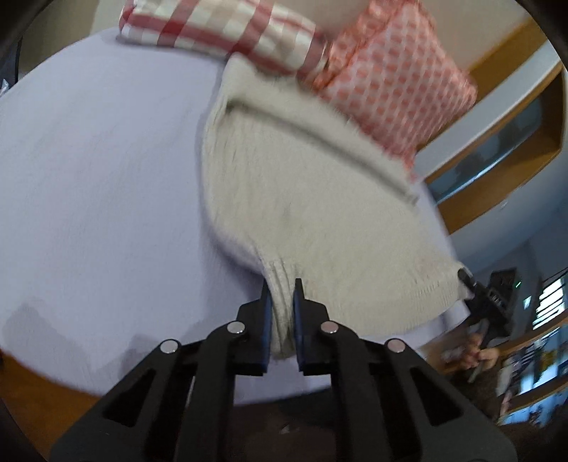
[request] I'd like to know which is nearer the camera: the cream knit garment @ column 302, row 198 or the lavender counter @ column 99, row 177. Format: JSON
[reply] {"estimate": "lavender counter"}
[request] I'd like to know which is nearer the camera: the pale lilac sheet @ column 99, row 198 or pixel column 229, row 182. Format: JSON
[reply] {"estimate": "pale lilac sheet @ column 99, row 198"}
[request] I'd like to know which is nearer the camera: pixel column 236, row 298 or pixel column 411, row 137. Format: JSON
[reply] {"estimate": "pixel column 236, row 298"}
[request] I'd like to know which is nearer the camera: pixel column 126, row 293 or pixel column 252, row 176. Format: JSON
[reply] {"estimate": "pixel column 126, row 293"}
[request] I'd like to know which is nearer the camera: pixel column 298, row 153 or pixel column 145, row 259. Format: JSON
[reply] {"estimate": "pixel column 145, row 259"}
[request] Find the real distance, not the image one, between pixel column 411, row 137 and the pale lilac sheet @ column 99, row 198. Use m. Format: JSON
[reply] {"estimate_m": 0.703}
